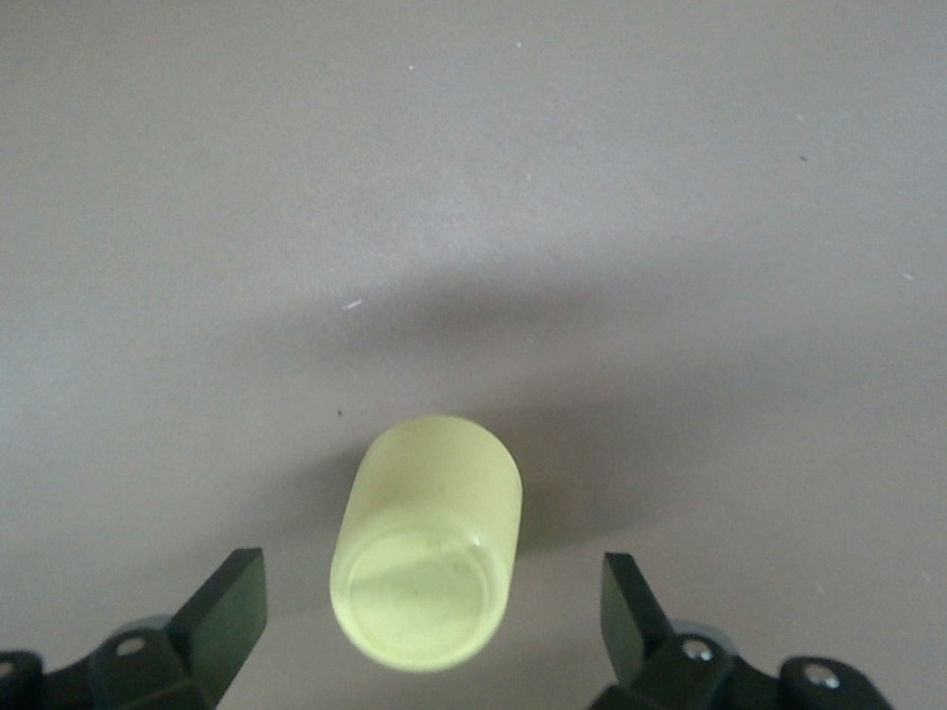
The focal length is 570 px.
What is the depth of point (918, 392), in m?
0.252
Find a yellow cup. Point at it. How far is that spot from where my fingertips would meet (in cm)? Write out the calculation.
Where the fingertips would meet: pixel (439, 565), depth ≈ 16.4 cm
Yellow cup: pixel (426, 543), depth ≈ 17.1 cm
Forward = object depth - fingertip depth = 17.1 - 16.4 = 0.7 cm
Right of the fingertips ≈ -0.4 cm
Down from the fingertips ≈ -0.4 cm
Total distance = √(forward² + right² + down²) = √(0.7² + (-0.4)² + (-0.4)²) = 0.9 cm
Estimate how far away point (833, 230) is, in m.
0.243
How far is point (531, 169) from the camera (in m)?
0.241
